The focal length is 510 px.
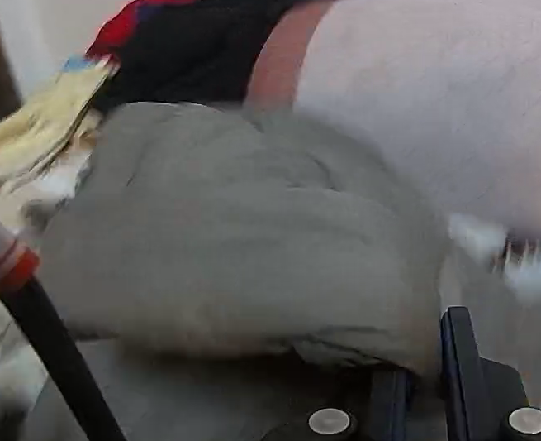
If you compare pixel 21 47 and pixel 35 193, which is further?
pixel 21 47

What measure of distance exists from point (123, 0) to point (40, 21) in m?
0.342

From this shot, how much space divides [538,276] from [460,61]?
0.225 m

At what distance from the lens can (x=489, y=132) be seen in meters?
0.437

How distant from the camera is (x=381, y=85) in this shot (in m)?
0.495

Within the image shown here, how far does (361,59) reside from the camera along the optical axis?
0.514 meters

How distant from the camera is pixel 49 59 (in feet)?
3.947

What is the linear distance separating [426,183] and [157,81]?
0.468m

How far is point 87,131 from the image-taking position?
781 mm

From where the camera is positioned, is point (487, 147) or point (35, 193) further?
point (35, 193)

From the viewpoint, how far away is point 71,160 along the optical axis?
0.760m

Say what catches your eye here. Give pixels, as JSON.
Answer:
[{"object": "hood", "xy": [242, 229]}]

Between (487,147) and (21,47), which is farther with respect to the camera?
(21,47)

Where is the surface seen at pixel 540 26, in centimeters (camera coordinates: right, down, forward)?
(26.4, -19.8, 43.2)

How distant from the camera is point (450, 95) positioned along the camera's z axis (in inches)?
17.96

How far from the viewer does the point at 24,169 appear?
0.780m

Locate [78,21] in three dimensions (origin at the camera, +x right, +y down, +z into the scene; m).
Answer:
(-0.472, -0.436, 1.065)

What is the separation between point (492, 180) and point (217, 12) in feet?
1.630
